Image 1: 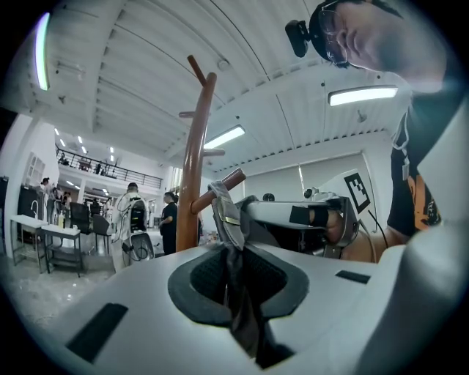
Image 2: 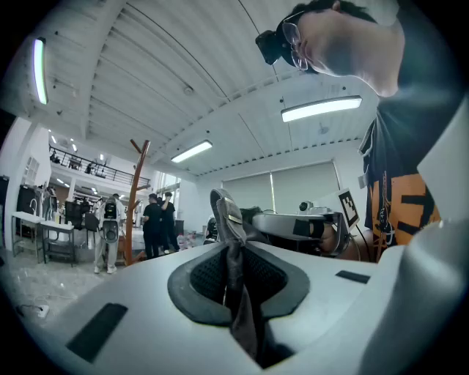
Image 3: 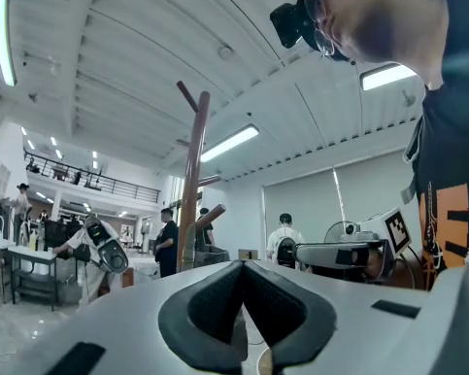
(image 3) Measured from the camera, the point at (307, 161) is 2.99 metres away.
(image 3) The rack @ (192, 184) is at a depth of 0.33 metres.
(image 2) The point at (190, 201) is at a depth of 4.65 metres.
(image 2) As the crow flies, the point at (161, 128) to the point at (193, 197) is 3.21 metres.
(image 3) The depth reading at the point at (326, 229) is 2.68 metres.
